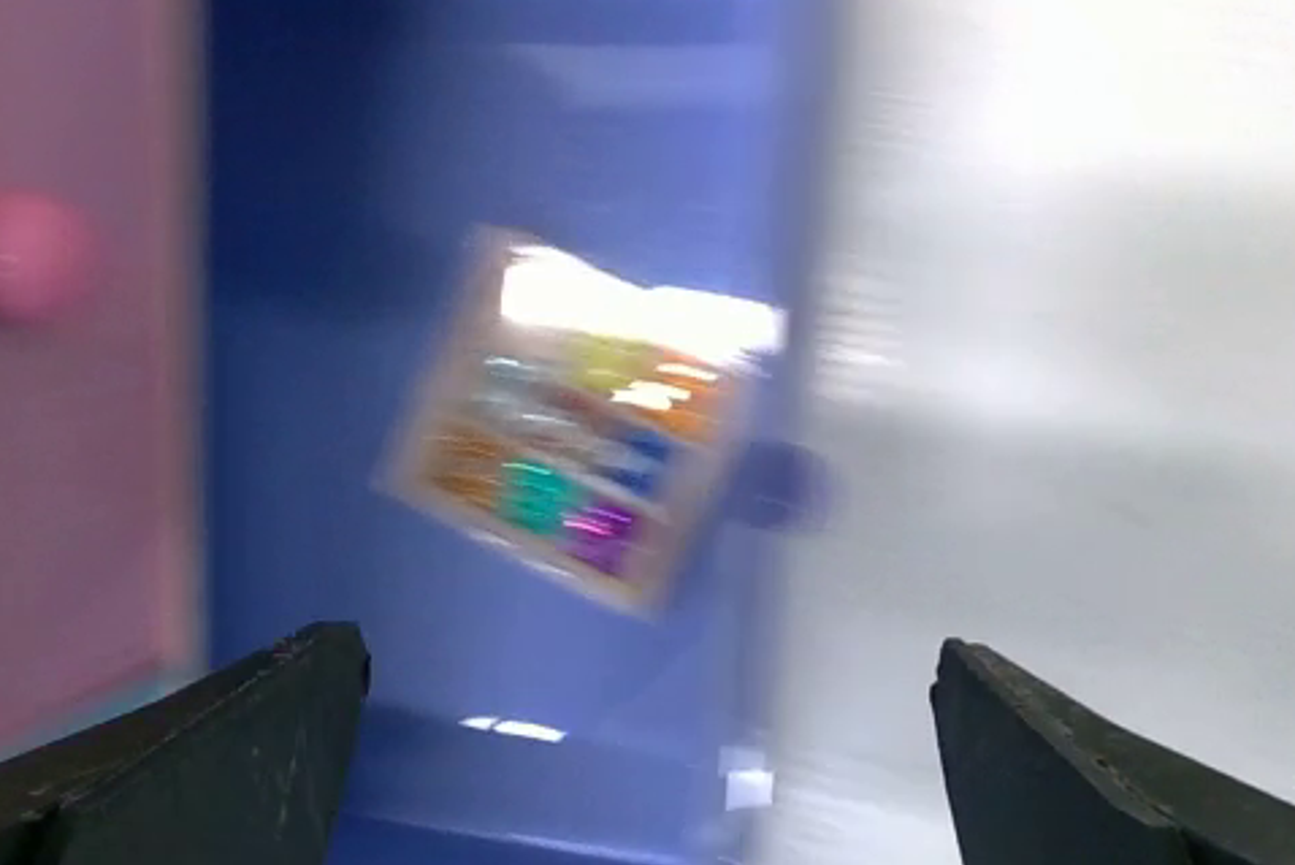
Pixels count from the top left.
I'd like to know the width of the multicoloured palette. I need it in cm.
7.6
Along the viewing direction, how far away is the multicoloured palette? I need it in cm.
26.7
